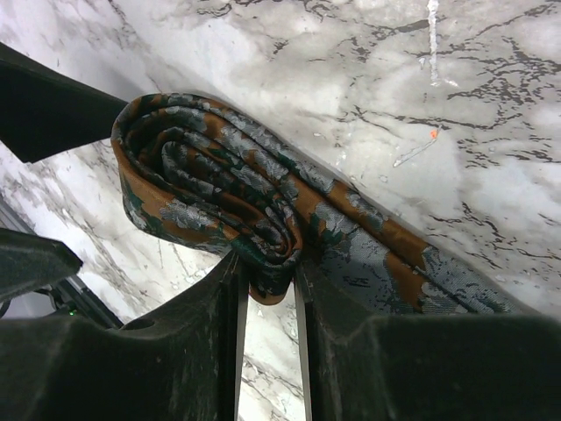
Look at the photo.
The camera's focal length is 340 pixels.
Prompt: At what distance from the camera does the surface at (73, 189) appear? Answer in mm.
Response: 315 millimetres.

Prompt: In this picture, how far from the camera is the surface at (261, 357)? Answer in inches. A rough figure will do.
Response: 8 inches.

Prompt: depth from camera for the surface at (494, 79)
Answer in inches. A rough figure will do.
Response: 4 inches.

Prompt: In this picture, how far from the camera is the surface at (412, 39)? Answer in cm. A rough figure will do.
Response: 10 centimetres.

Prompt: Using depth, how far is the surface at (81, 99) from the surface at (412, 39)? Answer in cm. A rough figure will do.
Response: 15 centimetres.

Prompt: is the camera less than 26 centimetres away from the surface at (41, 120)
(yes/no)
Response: Yes.

